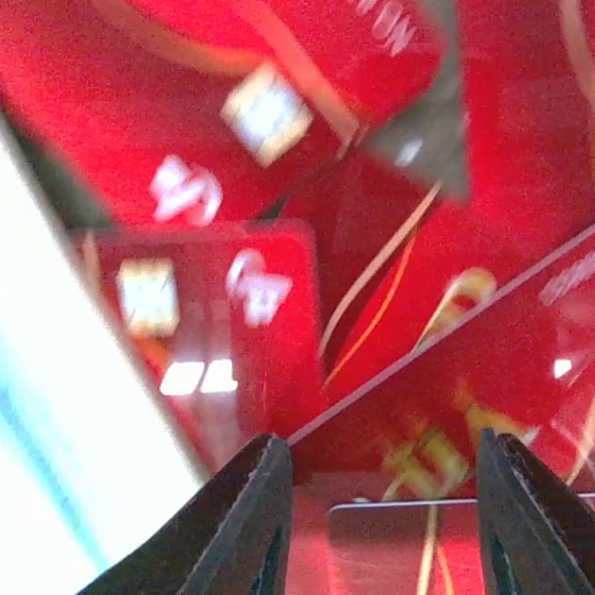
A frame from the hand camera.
Q1. Do you know how wide the red credit card @ (213,309) is? Reply in plain English.
A1. About 33 mm across.

Q2. How far into the scene is the red credit card @ (213,309), counting from the camera? Reply in plain English.
A2. It's about 91 mm away.

